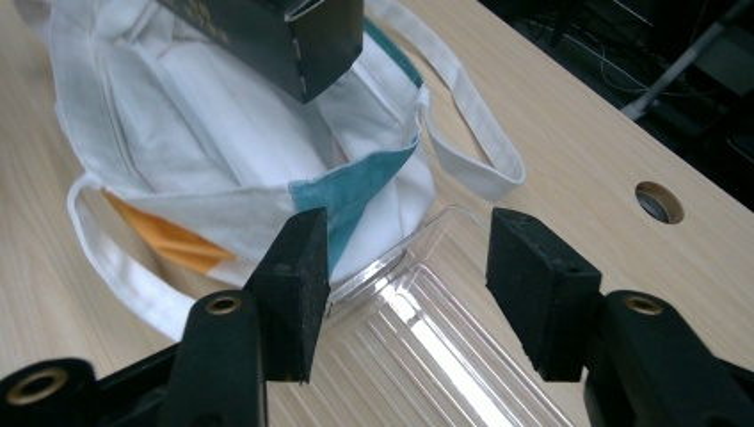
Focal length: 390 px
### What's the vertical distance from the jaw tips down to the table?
roughly 15.7 cm

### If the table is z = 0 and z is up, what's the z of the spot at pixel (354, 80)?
roughly 6.9 cm

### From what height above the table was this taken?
roughly 25.2 cm

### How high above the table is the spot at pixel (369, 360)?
roughly 0.0 cm

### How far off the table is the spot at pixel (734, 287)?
roughly 0.0 cm

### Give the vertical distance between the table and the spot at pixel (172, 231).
roughly 4.0 cm

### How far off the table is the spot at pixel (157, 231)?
roughly 3.8 cm

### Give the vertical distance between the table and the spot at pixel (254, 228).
roughly 7.4 cm

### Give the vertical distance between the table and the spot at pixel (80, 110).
roughly 4.0 cm

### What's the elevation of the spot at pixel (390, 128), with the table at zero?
roughly 5.2 cm

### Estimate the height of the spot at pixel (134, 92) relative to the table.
roughly 3.3 cm

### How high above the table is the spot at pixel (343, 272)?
roughly 6.0 cm

